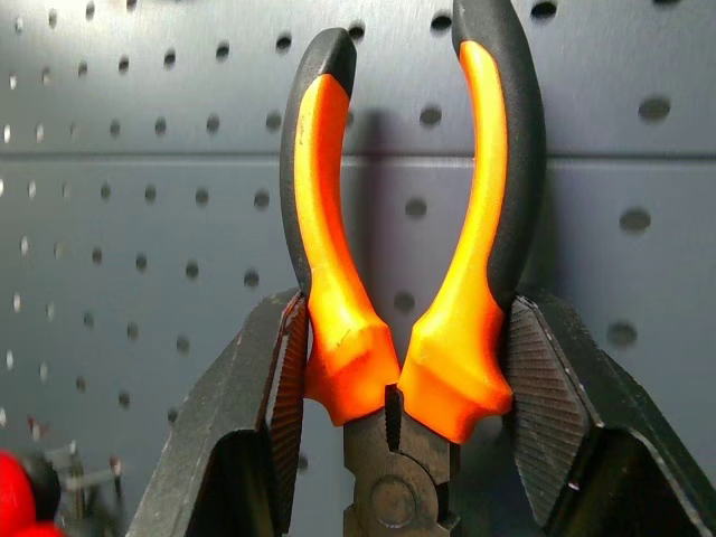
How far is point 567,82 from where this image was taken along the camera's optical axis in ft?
0.333

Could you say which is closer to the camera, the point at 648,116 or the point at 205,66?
the point at 648,116

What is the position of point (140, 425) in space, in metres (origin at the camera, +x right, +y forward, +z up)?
(-0.073, 0.151, -0.055)

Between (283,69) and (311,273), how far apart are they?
7.6cm

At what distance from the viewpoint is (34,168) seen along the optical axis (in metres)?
0.179

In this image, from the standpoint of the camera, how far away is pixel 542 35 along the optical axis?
10.4cm

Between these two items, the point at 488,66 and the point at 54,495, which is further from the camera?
the point at 54,495

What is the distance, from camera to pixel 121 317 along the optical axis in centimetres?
15.6

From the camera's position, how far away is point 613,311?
9.6 cm

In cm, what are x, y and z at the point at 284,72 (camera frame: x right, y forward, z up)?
(-2.1, 13.3, 5.9)

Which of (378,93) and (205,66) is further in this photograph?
(205,66)

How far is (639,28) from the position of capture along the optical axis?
0.319ft

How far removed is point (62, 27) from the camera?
176 millimetres

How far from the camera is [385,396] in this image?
0.273 ft

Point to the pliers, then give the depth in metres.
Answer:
(351, 322), 0.083 metres

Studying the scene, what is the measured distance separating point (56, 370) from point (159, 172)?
0.089 m
